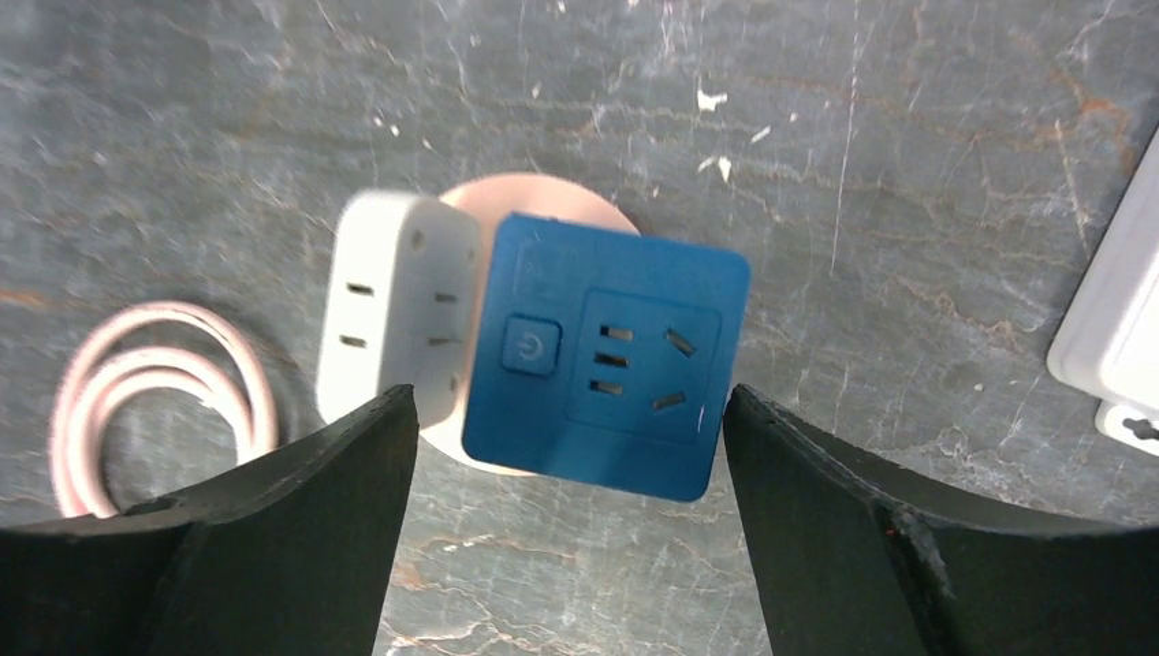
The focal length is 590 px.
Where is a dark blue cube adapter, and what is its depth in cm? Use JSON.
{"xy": [614, 306], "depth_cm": 13.3}
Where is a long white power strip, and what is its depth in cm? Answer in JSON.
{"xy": [1105, 349], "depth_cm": 18.5}
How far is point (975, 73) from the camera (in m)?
0.21
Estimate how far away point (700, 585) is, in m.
0.23
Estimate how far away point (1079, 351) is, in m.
0.19
